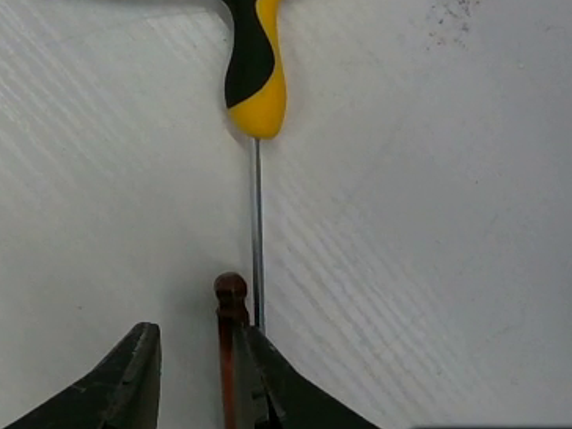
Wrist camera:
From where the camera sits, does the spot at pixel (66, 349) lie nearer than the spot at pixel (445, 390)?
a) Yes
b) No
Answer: a
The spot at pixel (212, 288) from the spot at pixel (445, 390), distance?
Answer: 3 inches
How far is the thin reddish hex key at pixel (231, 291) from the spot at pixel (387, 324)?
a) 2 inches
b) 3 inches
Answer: a
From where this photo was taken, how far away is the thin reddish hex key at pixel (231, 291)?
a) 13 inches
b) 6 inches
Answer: b
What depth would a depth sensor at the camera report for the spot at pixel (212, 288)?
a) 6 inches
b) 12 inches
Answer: a
